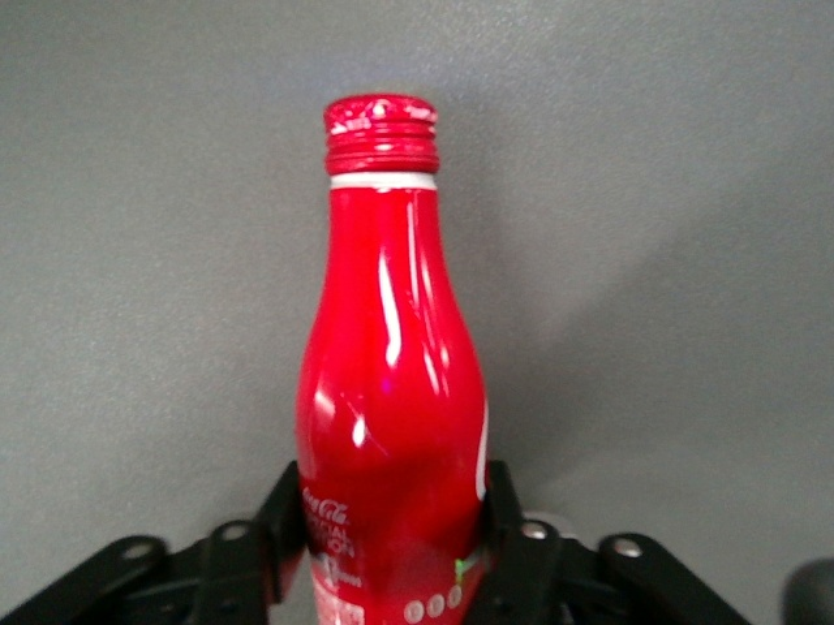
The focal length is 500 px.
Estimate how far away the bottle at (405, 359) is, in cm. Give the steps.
Real size ≈ 4.2 cm
Edge pixels: (304, 359), (476, 359)
Apparent size = 476 - 304 = 172 px
Depth = focal length × real size / apparent size = 500 × 4.2 / 172 = 12.2 cm
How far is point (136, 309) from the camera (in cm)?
15.9
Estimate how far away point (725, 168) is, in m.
0.146
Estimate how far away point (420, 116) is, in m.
0.115
